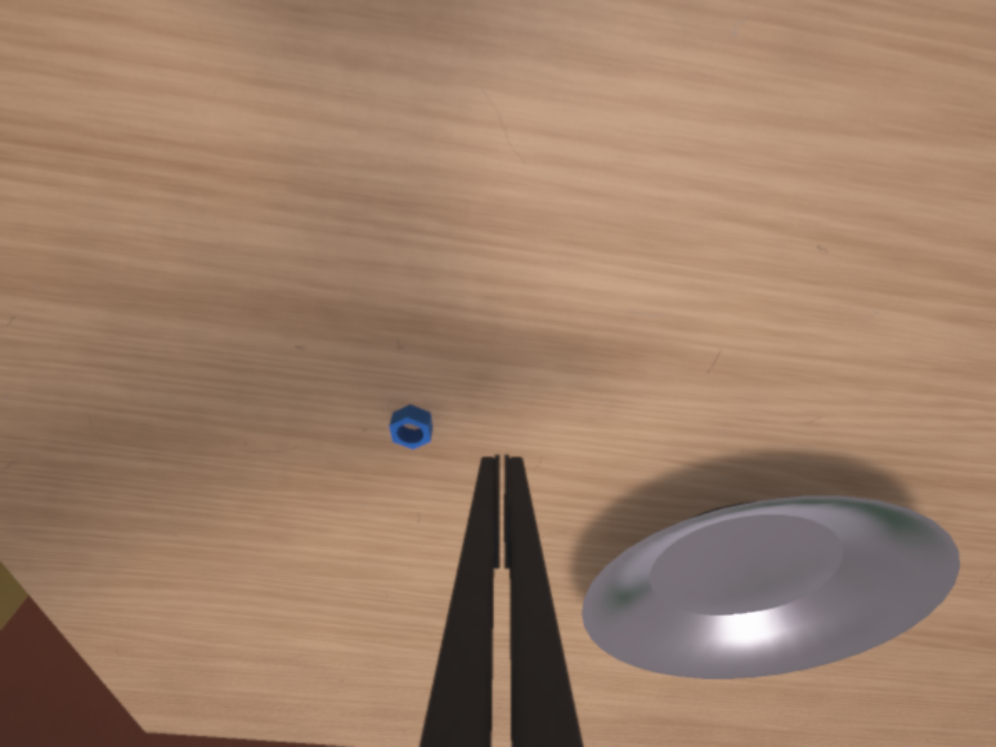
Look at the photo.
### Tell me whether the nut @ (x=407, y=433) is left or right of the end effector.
Left.

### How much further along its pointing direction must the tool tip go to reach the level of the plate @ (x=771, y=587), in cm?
3.8 cm.

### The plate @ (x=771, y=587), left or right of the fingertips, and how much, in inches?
4.7 in to the right.

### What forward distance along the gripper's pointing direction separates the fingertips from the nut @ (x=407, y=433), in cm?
3.9 cm.

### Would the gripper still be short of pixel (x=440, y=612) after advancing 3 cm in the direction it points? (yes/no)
Yes.

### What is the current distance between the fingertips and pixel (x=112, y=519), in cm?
18.5 cm.

